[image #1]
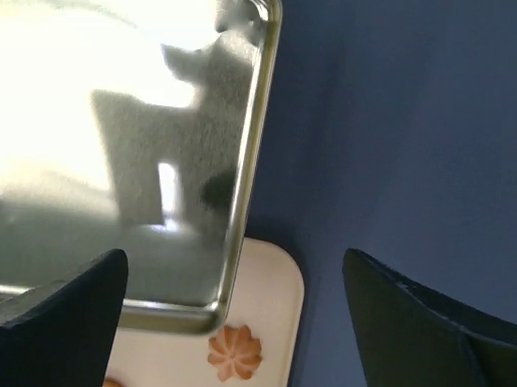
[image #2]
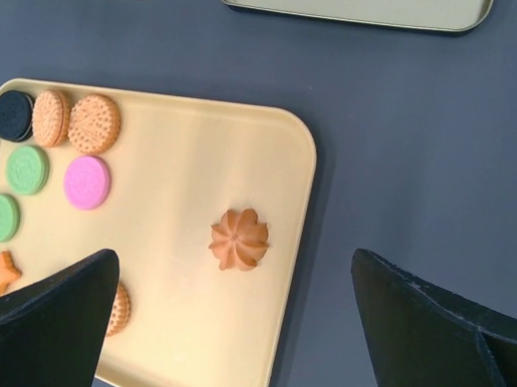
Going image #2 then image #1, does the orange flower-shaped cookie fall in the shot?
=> yes
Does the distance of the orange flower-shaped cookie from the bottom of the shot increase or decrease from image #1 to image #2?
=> increase
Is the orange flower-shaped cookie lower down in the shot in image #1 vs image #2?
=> yes
